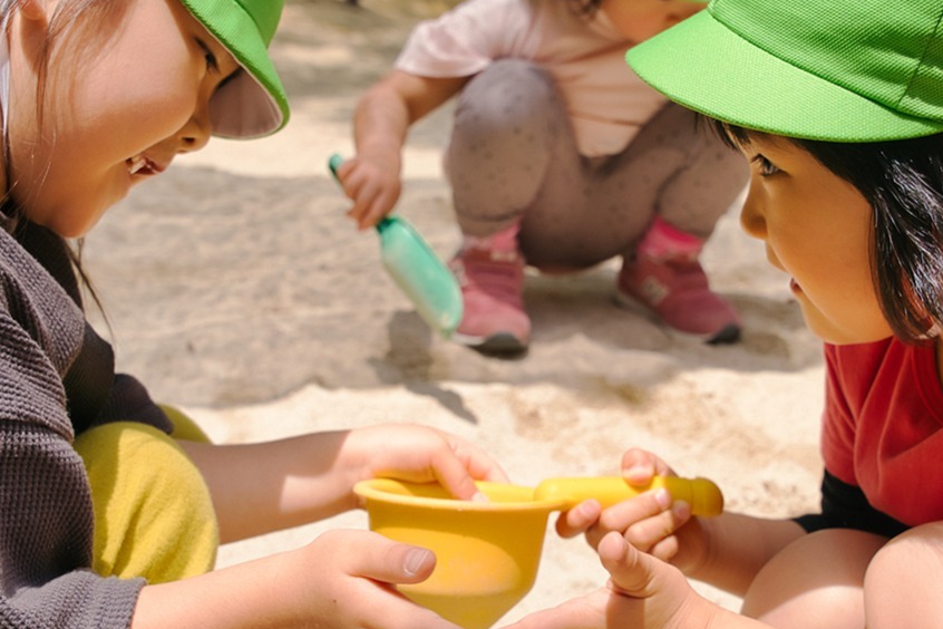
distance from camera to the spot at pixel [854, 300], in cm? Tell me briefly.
In camera coordinates, the spot at pixel [854, 300] has a depth of 84.2 cm.
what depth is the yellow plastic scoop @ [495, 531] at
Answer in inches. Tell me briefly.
Seen from the camera, the yellow plastic scoop @ [495, 531] lies at a depth of 32.4 in.
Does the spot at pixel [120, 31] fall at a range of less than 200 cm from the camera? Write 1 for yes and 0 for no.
1
